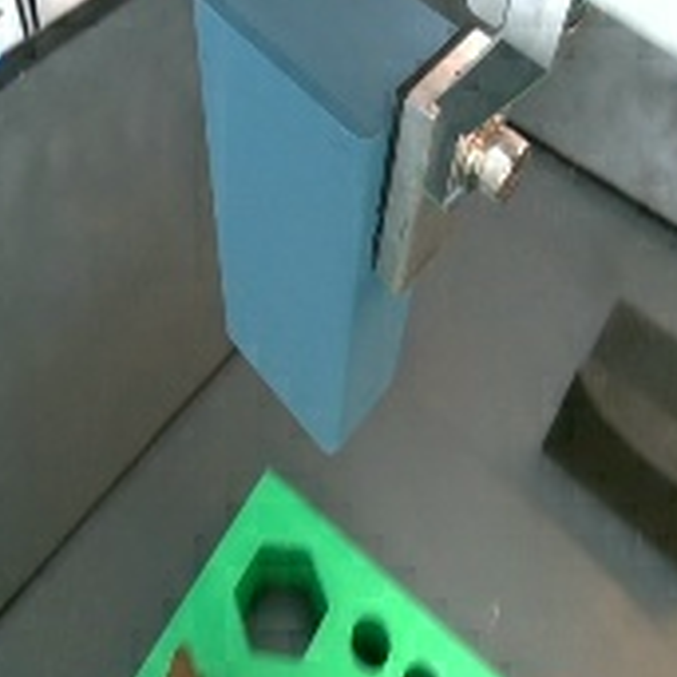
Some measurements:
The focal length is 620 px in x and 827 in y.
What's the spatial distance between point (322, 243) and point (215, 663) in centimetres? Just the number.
25.4
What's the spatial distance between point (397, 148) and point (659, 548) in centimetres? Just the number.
40.0
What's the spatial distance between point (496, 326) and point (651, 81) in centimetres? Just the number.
23.1
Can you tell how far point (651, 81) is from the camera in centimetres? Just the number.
57.0
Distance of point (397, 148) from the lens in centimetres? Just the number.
11.7
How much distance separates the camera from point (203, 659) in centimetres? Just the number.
33.6
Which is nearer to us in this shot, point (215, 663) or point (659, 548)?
point (215, 663)
